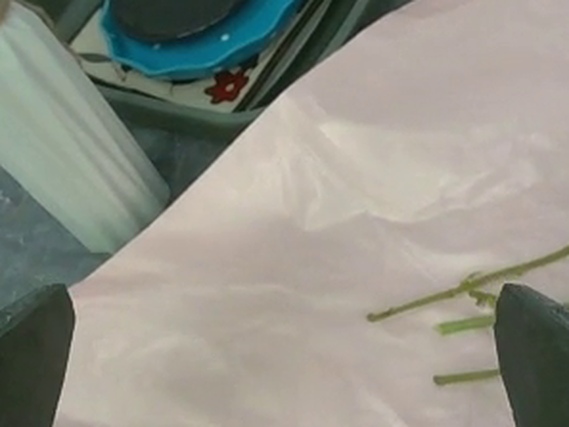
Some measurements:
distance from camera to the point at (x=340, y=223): 20.7 inches
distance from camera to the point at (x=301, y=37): 23.7 inches
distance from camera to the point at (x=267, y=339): 19.7 inches
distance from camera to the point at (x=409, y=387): 18.2 inches
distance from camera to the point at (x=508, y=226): 19.6 inches
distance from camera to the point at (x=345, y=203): 20.8 inches
